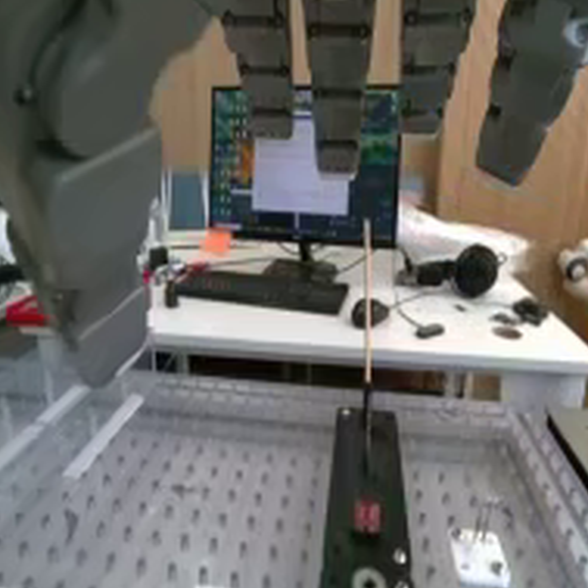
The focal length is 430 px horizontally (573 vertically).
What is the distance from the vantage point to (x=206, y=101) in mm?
2970

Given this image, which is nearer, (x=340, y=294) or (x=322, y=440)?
(x=322, y=440)

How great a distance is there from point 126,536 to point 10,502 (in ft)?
0.391

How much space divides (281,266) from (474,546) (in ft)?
3.180

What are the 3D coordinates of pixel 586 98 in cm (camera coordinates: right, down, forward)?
(174.6, -88.3, 242.9)

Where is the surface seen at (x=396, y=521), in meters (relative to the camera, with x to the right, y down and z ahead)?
(0.087, 0.144, 0.356)

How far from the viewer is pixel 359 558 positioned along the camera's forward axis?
326 mm

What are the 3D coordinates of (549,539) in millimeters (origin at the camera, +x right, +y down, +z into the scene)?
(215, 156, 347)

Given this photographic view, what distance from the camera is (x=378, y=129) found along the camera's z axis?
1.118m

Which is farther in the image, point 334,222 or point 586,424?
point 334,222

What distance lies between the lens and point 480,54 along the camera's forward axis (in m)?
2.426

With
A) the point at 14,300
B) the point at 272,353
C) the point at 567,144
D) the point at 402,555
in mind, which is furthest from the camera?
the point at 567,144

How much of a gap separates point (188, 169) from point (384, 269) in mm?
2133

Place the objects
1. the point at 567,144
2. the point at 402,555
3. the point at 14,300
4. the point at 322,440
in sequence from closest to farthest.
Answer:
1. the point at 402,555
2. the point at 322,440
3. the point at 14,300
4. the point at 567,144

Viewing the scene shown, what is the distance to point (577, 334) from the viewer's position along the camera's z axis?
2646 millimetres

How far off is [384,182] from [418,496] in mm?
828

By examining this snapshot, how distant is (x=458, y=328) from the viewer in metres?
0.919

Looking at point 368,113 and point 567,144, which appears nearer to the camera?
point 368,113

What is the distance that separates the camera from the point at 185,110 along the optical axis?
9.860 ft

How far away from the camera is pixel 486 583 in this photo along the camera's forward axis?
0.312 metres

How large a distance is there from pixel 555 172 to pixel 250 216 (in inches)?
85.66

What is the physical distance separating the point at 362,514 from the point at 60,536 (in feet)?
0.812

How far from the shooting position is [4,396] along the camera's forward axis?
530 mm
